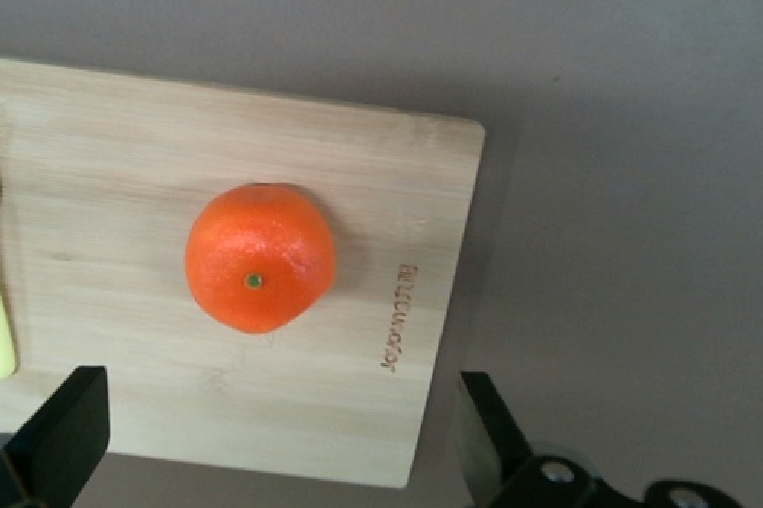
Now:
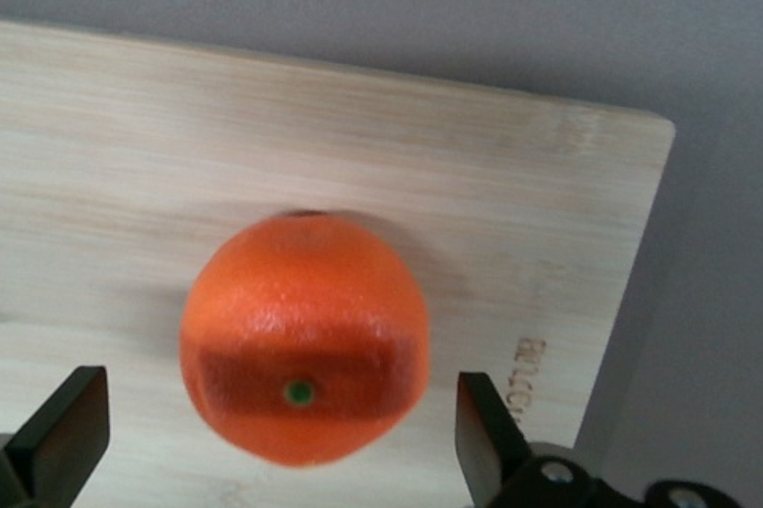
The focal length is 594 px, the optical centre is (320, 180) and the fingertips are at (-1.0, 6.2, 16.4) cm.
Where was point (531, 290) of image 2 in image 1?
[405, 233]
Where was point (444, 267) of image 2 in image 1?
[349, 219]
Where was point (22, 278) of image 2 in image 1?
[80, 230]
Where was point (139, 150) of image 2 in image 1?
[157, 147]
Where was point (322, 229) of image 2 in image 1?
[269, 193]
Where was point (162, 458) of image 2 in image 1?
[170, 353]
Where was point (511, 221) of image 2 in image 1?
[389, 189]
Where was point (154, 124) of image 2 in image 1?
[167, 130]
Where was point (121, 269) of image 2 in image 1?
[144, 223]
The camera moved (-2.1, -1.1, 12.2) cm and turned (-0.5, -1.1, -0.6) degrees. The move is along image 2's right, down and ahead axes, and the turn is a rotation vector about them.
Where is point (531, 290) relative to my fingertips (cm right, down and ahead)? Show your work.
Same point in image 1: (405, 233)
Lens distortion: small
Corrected for the turn = (405, 233) rotated by (0.5, 1.1, 0.6) degrees = (416, 229)
Shift in x = 416 − 531 = -115 px
Pixels from centre = 416 − 320 = 96 px
Depth = (focal length × move right − pixels from centre × move ahead) / shift = (594 × (-2.1) − 96 × 12.2) / (-115) = (-1247.4 − 1171.2) / (-115) = -2418.6 / (-115) = 21.0 cm
Right of the camera = (x − centre x) × depth / focal length = (531 − 320) × 21.0 / 594 = 7.5 cm
Down from the camera = (y − centre y) × depth / focal length = (290 − 180) × 21.0 / 594 = 3.9 cm
From the fingertips = (right, down, depth) − fingertips = (7.5, 3.9, 21.0) − (-1.0, 6.2, 16.4) = (8.5, -2.3, 4.6) cm
Between the fingers? no
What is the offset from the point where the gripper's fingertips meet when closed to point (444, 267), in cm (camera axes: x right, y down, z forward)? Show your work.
Same point in image 1: (349, 219)
Lens distortion: small
Corrected for the turn = (349, 219) rotated by (0.5, 1.1, 0.6) degrees = (360, 214)
Shift in x = 360 − 444 = -84 px
Pixels from centre = 360 − 320 = 40 px
Depth = (focal length × move right − pixels from centre × move ahead) / shift = (594 × (-2.1) − 40 × 12.2) / (-84) = (-1247.4 − 488) / (-84) = -1735.4 / (-84) = 20.7 cm
Right of the camera = (x − centre x) × depth / focal length = (444 − 320) × 20.7 / 594 = 4.3 cm
Down from the camera = (y − centre y) × depth / focal length = (267 − 180) × 20.7 / 594 = 3.0 cm
From the fingertips = (right, down, depth) − fingertips = (4.3, 3.0, 20.7) − (-1.0, 6.2, 16.4) = (5.3, -3.2, 4.3) cm
Between the fingers? no
